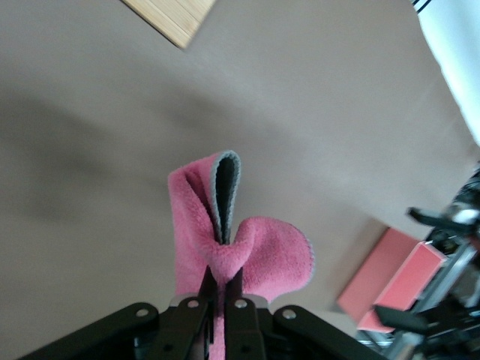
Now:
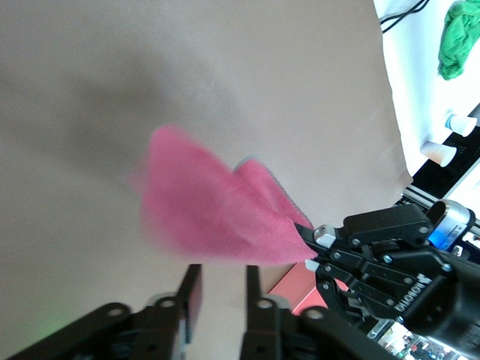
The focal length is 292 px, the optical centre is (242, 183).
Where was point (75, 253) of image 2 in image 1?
[165, 275]
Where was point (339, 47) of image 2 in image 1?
[372, 41]
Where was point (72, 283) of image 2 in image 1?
[166, 301]
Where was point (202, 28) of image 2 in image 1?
[238, 63]
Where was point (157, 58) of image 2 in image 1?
[205, 98]
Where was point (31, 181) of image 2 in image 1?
[124, 222]
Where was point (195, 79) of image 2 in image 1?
[240, 107]
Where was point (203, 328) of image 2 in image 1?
hidden
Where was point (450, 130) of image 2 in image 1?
out of view
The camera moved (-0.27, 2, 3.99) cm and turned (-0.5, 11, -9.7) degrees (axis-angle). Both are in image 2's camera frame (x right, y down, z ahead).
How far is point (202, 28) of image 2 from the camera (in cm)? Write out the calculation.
Match in image 1: (238, 63)
Lens distortion: small
Corrected for the turn = (238, 63) rotated by (0.5, -11, 9.7) degrees = (202, 55)
Disparity in y = 55 - 28 = 27 px
Pixels from centre = 55 - 183 = -128 px
Depth = (focal length · move down - pixels from centre · move ahead) / disparity = (292 · 2 - (-128) · 3.99) / 27 = (584 - (-510.72)) / 27 = 1094.72 / 27 = 40.5 cm
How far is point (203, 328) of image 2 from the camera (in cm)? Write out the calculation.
Match in image 1: hidden, so can't triangulate
Depth by eye ≈ 78.9 cm
